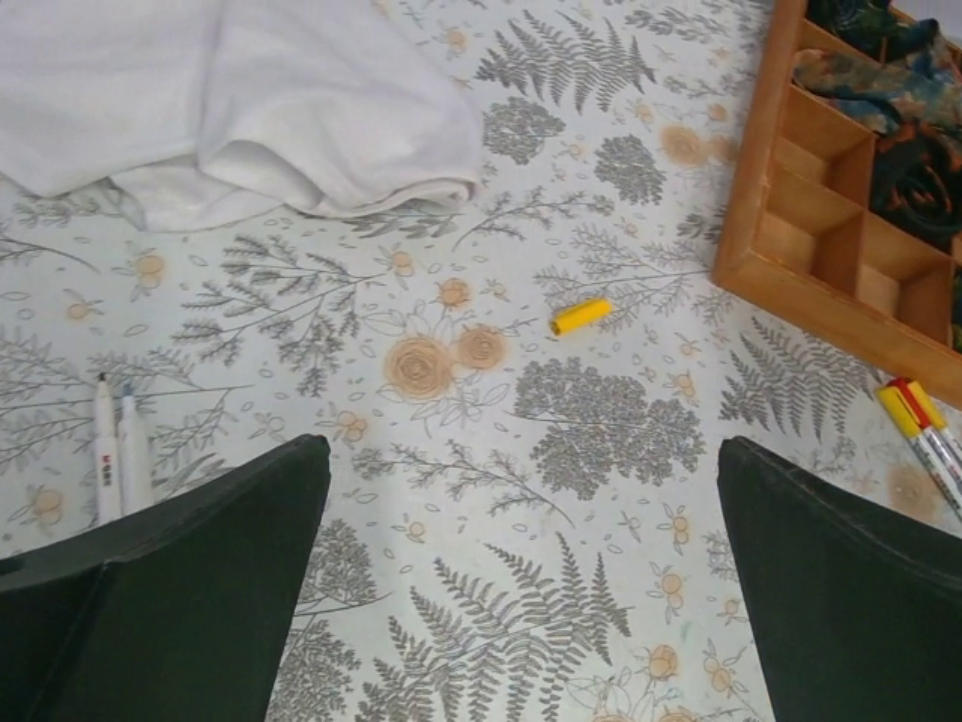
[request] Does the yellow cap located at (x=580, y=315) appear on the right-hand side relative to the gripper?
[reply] yes
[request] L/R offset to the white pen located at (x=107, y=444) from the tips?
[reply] left 0.204 m
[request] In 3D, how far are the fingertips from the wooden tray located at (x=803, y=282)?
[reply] approx. 0.358 m
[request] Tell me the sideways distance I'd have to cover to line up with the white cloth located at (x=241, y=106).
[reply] left 0.151 m
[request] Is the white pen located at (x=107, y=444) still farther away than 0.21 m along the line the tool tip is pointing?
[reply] no
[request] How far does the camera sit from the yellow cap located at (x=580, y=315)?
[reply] approx. 0.420 m
